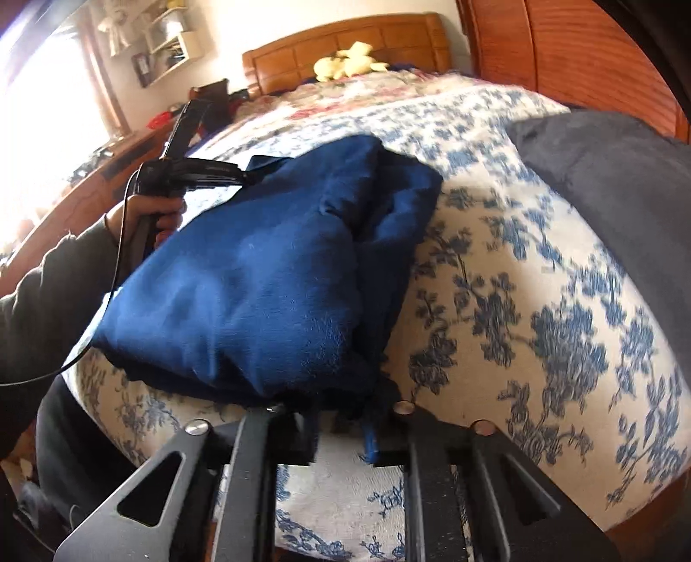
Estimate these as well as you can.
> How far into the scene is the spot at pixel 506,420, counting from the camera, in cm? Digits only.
8.8
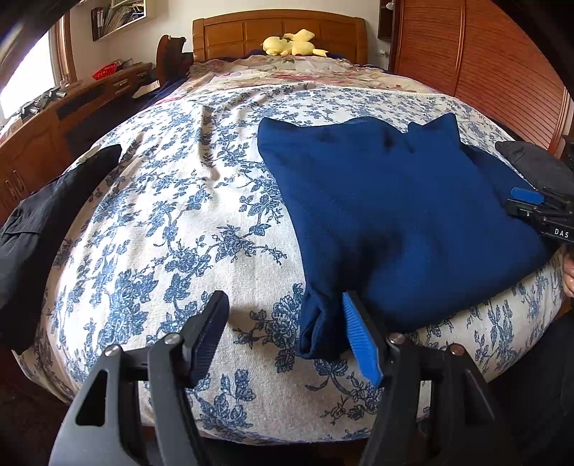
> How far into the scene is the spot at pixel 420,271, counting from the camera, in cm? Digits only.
11.9
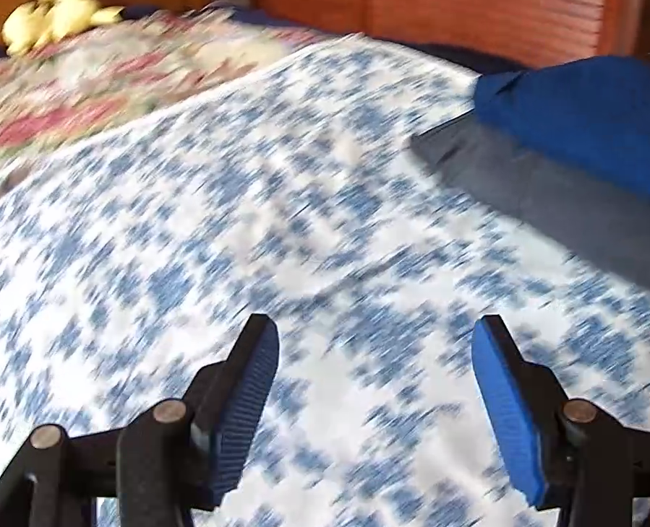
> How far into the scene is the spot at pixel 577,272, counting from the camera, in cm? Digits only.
34.4
